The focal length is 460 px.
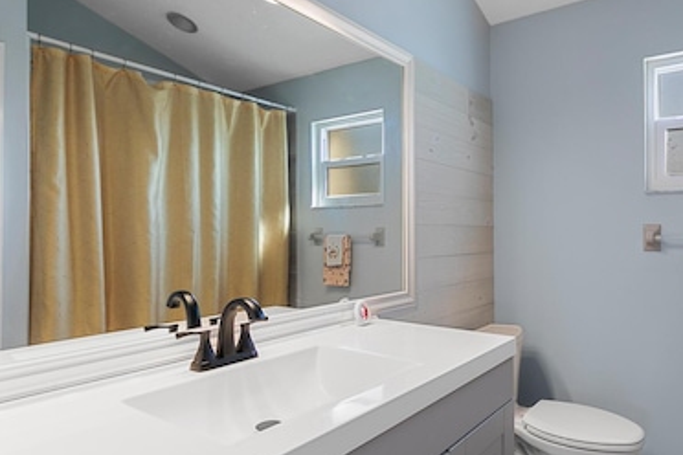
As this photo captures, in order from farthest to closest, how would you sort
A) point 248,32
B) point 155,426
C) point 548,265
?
point 548,265, point 248,32, point 155,426

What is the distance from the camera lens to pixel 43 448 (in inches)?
29.1

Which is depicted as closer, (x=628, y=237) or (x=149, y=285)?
(x=149, y=285)

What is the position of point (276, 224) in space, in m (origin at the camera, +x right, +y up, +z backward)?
(-0.17, 0.00, -1.40)

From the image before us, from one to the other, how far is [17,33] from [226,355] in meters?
0.72

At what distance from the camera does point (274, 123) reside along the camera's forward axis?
1408 millimetres

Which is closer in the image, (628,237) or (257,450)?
(257,450)

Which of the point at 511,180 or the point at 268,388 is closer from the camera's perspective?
the point at 268,388

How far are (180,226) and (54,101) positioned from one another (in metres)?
0.34

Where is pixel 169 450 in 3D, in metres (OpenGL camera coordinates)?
(-0.22, -0.31, -0.69)

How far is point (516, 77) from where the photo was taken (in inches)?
86.2

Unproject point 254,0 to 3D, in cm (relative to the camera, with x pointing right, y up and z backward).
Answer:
(-21, 61, -135)

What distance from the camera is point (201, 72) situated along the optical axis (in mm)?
1259

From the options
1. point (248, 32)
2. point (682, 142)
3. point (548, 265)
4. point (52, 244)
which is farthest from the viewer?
point (548, 265)

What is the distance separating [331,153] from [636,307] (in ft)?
4.70

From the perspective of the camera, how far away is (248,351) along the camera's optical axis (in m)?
1.16

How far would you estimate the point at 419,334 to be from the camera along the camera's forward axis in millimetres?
1337

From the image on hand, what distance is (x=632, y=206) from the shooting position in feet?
5.84

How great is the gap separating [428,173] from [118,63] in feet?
3.54

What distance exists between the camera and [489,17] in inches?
88.7

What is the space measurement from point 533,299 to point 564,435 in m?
0.75

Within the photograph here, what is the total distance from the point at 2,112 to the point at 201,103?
0.39 m

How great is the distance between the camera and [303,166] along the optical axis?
4.81 feet
